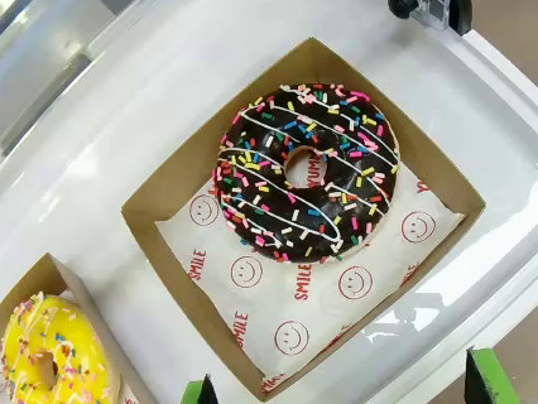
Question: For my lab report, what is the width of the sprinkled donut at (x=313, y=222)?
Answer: Around 9.1 centimetres

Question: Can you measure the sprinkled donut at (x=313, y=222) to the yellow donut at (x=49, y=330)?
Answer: Around 16.9 centimetres

